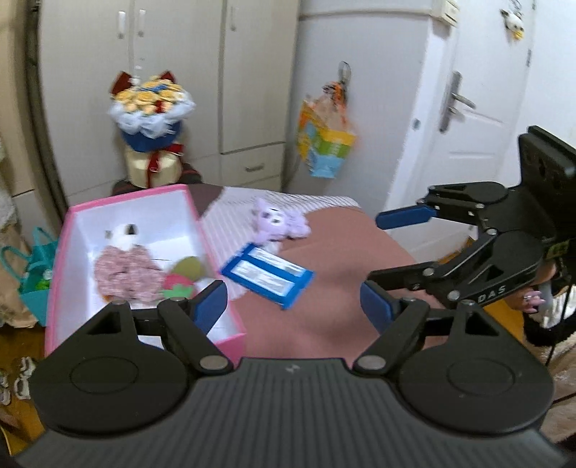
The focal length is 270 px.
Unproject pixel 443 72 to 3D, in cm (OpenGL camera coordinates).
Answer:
(46.7, 45.9, -63.0)

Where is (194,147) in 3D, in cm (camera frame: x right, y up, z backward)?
(-40.1, 31.1, -103.7)

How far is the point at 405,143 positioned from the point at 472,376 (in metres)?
0.81

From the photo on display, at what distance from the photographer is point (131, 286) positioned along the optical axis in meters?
0.29

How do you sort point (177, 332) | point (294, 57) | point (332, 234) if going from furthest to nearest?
point (294, 57)
point (332, 234)
point (177, 332)

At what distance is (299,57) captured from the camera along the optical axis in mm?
1072

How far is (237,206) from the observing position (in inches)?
21.98

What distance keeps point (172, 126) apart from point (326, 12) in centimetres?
76.2

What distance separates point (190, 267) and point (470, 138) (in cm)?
110.0

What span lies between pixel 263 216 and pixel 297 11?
100.8cm

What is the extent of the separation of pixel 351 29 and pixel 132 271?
98.3 cm

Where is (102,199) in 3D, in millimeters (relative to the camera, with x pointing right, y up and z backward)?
(-296, 35, -347)

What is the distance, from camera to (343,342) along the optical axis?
1.103 ft

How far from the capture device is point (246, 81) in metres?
1.00

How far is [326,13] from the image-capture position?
33.28 inches

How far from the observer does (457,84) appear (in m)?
0.67

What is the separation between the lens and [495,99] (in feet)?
2.67

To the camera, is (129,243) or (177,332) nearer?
(177,332)

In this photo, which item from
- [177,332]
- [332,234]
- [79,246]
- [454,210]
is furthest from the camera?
[332,234]

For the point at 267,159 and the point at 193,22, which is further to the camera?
the point at 267,159

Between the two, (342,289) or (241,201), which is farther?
(241,201)

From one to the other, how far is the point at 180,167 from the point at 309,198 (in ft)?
1.60

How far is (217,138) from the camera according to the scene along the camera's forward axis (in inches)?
42.33
